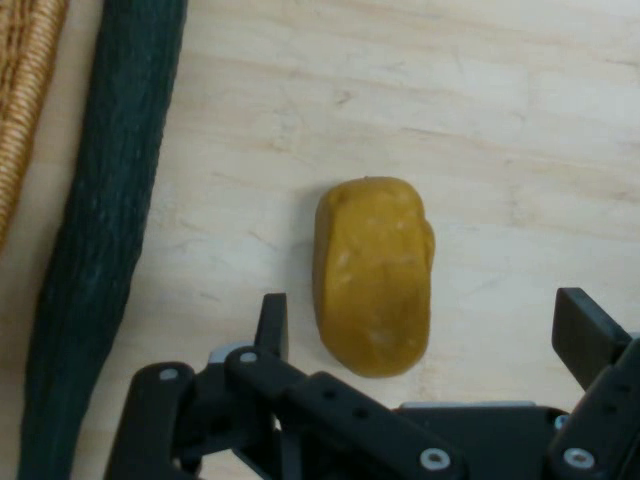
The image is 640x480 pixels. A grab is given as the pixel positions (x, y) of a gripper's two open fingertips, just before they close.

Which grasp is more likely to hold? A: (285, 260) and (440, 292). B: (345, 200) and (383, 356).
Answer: A

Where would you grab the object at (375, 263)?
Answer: [[288, 267], [438, 286]]

